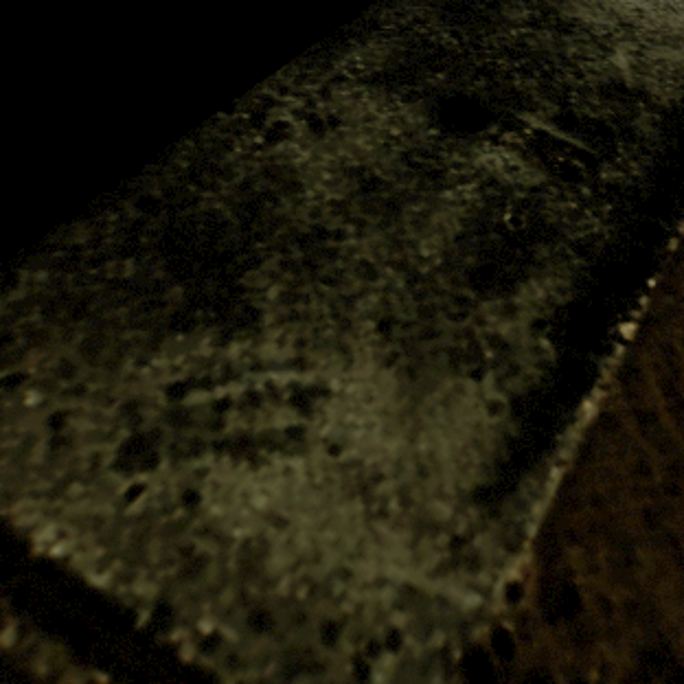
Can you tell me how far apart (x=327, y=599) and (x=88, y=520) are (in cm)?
62

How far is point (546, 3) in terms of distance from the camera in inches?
135

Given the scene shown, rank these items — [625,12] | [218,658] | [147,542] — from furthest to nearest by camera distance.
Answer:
[625,12] → [147,542] → [218,658]

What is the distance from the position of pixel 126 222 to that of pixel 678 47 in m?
2.81

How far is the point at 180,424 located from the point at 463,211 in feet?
4.05

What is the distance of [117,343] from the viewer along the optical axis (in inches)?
85.7

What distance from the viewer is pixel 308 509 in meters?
1.92

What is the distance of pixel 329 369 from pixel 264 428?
0.26 meters

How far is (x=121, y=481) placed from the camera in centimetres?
195

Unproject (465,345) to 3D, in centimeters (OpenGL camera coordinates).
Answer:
(40, 0, -221)

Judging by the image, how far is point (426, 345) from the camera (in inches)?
86.9

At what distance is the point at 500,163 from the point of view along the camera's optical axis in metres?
2.70

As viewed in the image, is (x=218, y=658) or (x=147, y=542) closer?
(x=218, y=658)

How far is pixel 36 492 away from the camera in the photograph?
193 cm

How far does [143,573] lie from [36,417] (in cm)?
53

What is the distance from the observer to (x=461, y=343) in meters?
2.22

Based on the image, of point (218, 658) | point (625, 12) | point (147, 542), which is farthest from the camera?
point (625, 12)

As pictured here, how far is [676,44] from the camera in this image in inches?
130

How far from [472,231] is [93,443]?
1.38 meters

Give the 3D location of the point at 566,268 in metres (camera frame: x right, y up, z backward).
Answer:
(0.81, 0.27, -2.41)

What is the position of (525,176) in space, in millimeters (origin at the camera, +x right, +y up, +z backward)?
(736, 664, -2667)

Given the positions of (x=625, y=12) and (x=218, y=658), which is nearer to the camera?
(x=218, y=658)
